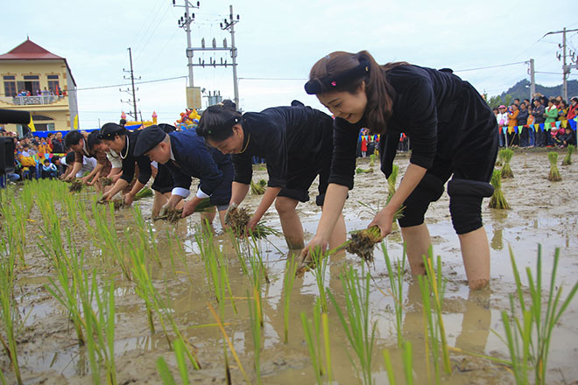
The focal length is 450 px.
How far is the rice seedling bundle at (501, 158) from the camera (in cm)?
887.5
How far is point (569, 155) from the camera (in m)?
7.652
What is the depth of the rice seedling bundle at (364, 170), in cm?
944.1
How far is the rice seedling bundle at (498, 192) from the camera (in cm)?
412.9
